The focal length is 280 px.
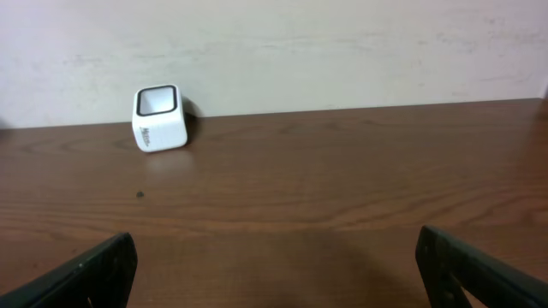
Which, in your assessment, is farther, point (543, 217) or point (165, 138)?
point (165, 138)

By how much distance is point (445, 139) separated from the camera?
455mm

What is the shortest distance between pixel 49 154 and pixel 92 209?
242 millimetres

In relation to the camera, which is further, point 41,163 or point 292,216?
point 41,163

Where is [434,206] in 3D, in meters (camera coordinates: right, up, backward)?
(0.193, -0.064, -0.327)

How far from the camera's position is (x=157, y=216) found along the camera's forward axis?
1.163 ft

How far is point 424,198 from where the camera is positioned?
1.115 feet

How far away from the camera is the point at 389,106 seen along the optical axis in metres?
0.581

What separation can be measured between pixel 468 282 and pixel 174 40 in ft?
1.860

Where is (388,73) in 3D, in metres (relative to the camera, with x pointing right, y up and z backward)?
(0.229, 0.157, -0.543)

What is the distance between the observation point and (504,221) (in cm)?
30.0

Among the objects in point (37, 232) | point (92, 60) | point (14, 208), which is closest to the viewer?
point (37, 232)

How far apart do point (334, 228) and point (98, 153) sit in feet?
1.460

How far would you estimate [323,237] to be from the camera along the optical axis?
30.1cm

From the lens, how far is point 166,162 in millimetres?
461

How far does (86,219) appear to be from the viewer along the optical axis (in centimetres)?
36.0

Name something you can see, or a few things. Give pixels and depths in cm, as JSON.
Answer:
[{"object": "pale wall", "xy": [342, 43], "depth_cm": 51.6}, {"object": "scanner", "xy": [160, 117], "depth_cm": 46.6}]

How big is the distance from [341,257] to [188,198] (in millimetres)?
214
